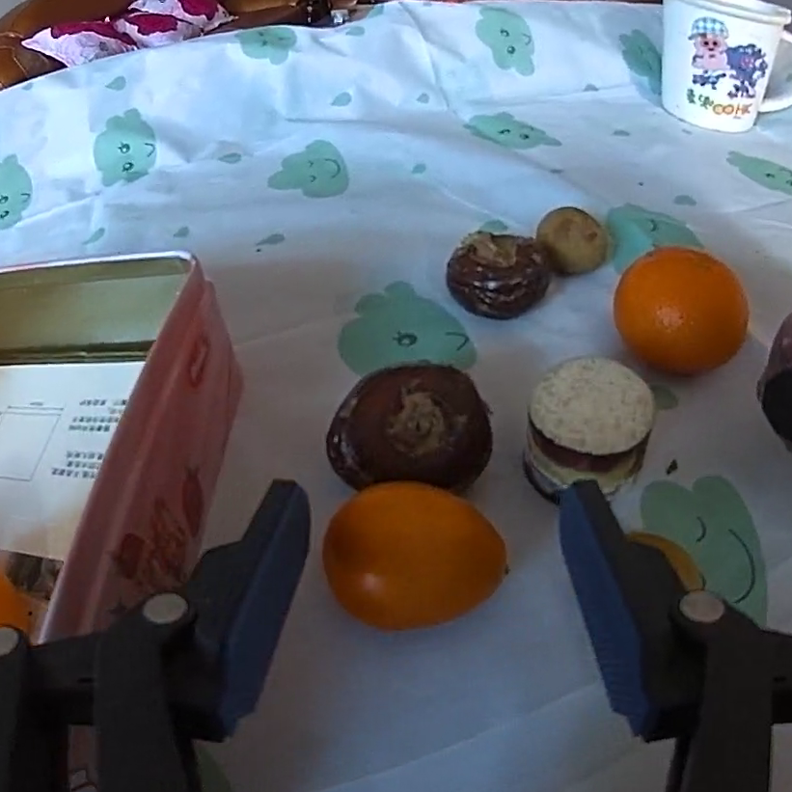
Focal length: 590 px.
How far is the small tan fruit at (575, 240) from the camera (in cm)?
23.4
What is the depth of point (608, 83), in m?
0.416
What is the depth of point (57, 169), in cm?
31.9
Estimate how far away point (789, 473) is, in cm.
15.5
